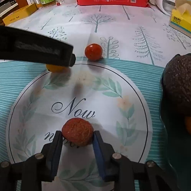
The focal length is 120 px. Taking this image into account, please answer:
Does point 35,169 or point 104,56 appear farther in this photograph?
point 104,56

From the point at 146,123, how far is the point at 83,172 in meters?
0.093

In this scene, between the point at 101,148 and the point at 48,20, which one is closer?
the point at 101,148

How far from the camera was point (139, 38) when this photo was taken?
217mm

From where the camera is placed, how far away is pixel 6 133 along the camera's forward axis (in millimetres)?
129

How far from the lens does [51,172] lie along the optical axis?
6.1 centimetres

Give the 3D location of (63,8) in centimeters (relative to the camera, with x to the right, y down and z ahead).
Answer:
(-11.6, -36.8, 37.1)

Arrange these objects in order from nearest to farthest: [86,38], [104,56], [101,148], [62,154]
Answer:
[101,148], [62,154], [104,56], [86,38]

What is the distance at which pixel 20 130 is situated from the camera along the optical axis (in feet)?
0.431

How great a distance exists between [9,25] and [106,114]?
64.0cm

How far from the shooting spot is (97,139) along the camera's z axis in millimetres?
101

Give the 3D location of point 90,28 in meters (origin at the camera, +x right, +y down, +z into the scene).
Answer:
(-0.006, -0.157, 0.243)

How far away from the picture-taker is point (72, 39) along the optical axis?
22.4 centimetres

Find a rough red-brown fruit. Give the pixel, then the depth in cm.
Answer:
(77, 134), 10.8 cm

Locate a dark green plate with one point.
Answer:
(178, 163)

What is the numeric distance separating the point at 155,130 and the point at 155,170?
7.0 centimetres

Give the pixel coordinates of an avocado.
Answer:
(185, 85)

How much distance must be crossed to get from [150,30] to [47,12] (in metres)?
0.407

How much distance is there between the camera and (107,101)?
0.484ft

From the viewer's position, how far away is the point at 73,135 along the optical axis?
0.107 m
